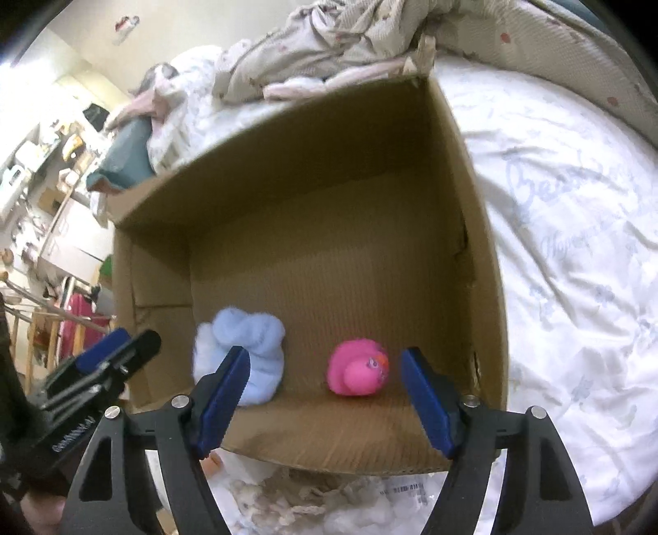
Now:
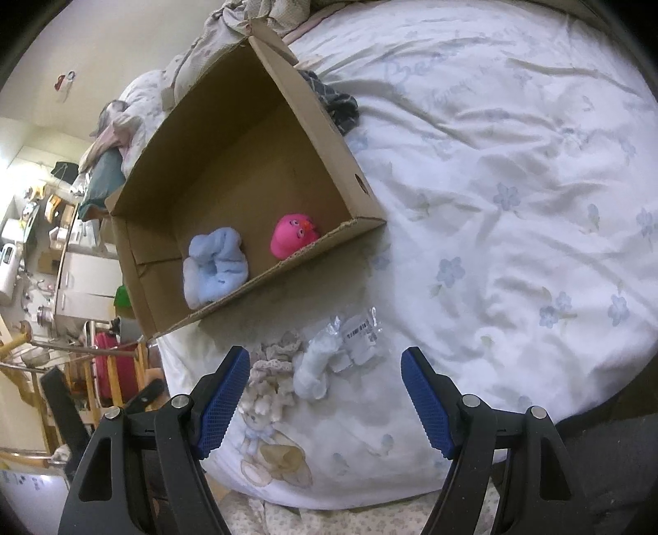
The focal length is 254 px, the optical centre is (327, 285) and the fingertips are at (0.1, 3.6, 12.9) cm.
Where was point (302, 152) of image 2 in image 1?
[403, 254]
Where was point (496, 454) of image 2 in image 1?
out of view
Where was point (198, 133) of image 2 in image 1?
[273, 168]
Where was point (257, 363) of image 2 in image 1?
[295, 508]
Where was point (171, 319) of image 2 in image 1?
[169, 385]
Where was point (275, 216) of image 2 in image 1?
[341, 324]
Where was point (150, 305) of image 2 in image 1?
[146, 369]
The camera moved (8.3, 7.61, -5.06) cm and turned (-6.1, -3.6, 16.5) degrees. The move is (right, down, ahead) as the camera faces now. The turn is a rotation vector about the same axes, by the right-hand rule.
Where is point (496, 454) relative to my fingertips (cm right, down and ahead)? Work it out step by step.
In image 1: out of view, so can't triangulate
Depth ≈ 12.7 cm
Right of the camera ≈ 12.9 cm
Down from the camera ≈ 12.9 cm
From the fingertips = (right, down, depth) - fingertips = (12.9, 12.9, 12.7) - (0.1, 3.6, 12.9) = (12.8, 9.3, -0.2) cm
Between the fingers? no
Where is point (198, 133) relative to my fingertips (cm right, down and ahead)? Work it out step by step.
In image 1: (273, 168)
Lens distortion: too large to triangulate
Depth ≈ 21.1 cm
Right of the camera ≈ -13.8 cm
Down from the camera ≈ -16.3 cm
From the fingertips = (right, down, depth) - fingertips = (-13.8, -16.3, 21.1) - (0.1, 3.6, 12.9) = (-13.9, -19.9, 8.2) cm
Between the fingers? no
